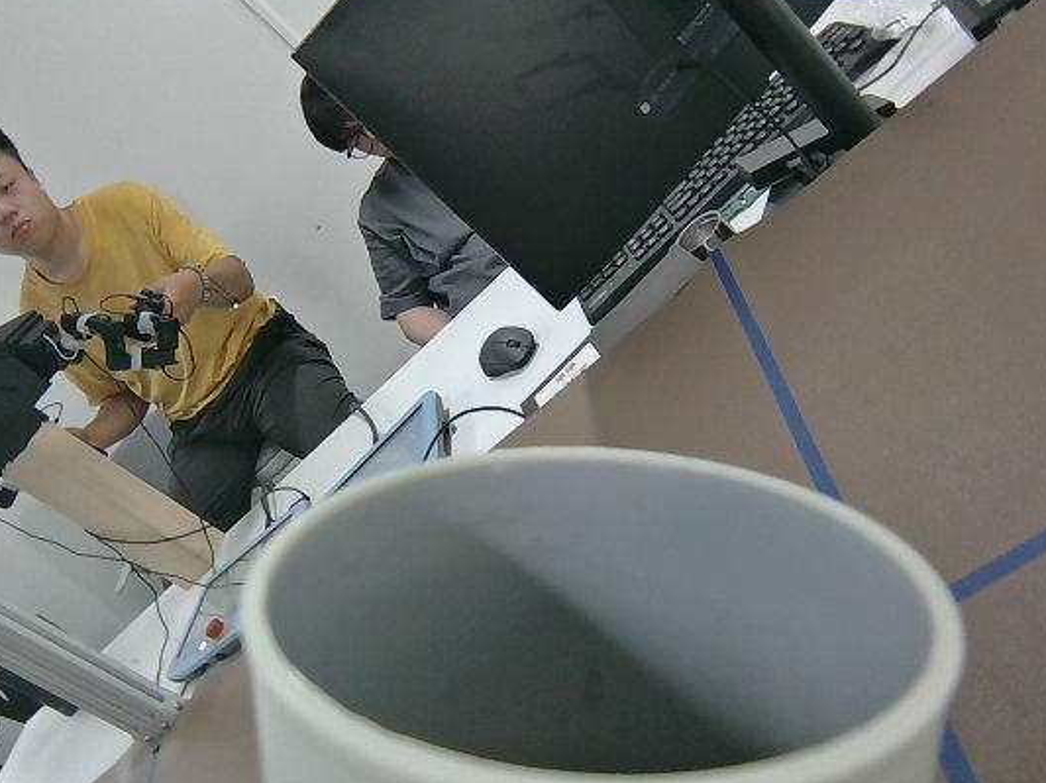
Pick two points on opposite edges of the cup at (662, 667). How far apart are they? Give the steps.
True size ≈ 7.5 cm
Edges: (250, 667), (960, 667)
Size in pixels = 960 - 250 = 710 px
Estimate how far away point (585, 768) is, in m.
0.154
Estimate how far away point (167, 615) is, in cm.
177.1
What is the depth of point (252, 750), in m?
0.834
